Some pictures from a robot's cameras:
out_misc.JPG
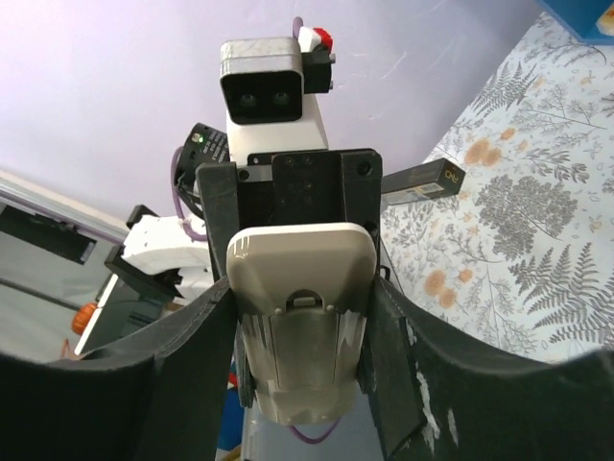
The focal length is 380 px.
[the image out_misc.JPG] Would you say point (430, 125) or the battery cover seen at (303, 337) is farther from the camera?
Point (430, 125).
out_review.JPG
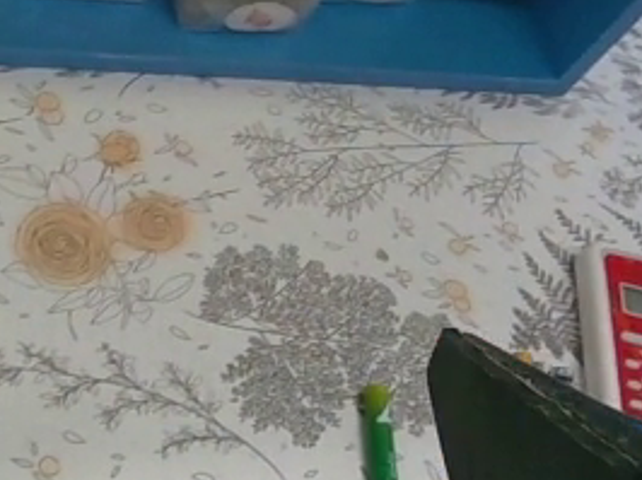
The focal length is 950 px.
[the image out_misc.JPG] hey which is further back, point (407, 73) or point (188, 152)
Point (407, 73).
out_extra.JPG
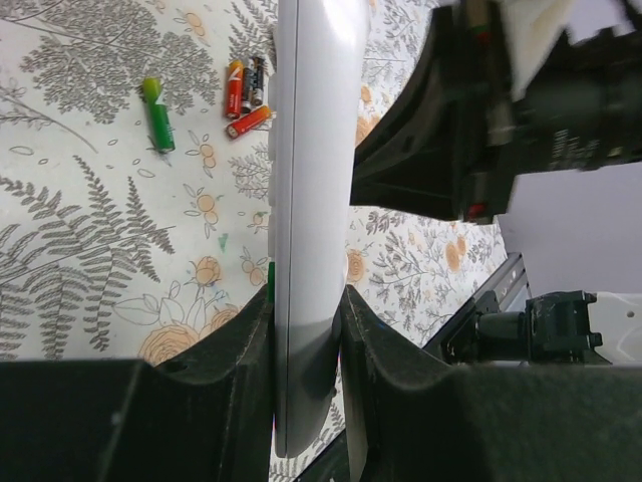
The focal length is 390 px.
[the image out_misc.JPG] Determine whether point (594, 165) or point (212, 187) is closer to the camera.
Point (212, 187).
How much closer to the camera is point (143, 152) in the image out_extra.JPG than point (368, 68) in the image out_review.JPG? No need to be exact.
25 cm.
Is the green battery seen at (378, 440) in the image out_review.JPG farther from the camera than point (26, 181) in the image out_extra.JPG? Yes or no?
Yes.
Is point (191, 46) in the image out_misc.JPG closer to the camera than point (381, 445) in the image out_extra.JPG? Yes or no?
No.
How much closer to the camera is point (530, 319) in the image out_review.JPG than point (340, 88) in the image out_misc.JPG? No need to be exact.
22 cm.
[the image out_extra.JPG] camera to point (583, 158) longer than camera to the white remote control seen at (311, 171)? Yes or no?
Yes.
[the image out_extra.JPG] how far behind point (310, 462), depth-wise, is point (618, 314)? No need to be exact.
Approximately 12 cm.
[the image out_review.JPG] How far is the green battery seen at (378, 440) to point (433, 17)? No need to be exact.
Approximately 24 cm.
